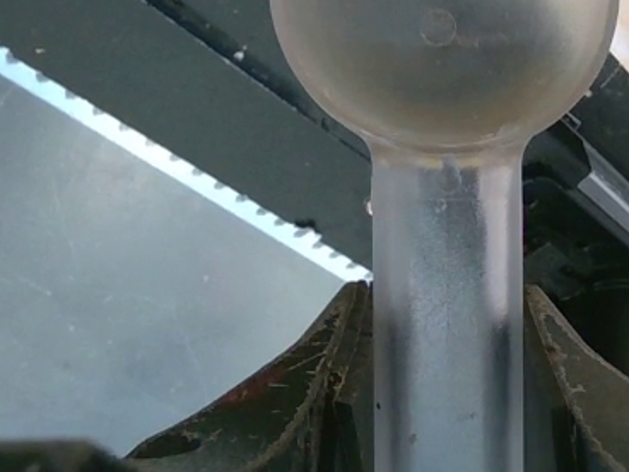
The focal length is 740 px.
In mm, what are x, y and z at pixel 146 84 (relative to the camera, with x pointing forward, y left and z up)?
(283, 59, 55)

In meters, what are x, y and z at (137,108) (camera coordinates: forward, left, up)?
(0.292, 0.064, 0.048)

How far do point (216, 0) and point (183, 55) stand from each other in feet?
0.082

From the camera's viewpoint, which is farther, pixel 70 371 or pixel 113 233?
pixel 70 371

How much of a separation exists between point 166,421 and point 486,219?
1.334 feet

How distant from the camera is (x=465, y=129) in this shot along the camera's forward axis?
0.345 feet

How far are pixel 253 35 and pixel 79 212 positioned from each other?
0.126 m

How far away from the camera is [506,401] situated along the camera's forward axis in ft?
0.383

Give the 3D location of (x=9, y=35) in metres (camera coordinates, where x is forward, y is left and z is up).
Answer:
(0.273, 0.102, 0.069)

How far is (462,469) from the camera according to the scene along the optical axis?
11.5cm

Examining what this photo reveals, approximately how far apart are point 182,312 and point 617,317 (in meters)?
0.214

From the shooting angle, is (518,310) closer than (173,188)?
Yes

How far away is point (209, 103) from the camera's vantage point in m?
0.286

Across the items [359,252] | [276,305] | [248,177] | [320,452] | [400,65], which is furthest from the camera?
[276,305]

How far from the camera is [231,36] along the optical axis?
0.266 meters

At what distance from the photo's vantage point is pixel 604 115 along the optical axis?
294 millimetres

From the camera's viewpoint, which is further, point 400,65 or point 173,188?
point 173,188

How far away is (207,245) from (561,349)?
0.268 metres

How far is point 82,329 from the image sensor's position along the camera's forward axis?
0.414 m

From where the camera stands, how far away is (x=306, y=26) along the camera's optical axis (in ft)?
0.354

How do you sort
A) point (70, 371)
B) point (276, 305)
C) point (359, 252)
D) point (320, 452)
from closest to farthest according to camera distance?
point (320, 452), point (359, 252), point (276, 305), point (70, 371)

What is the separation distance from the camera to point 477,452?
0.378ft

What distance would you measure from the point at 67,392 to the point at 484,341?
394 millimetres
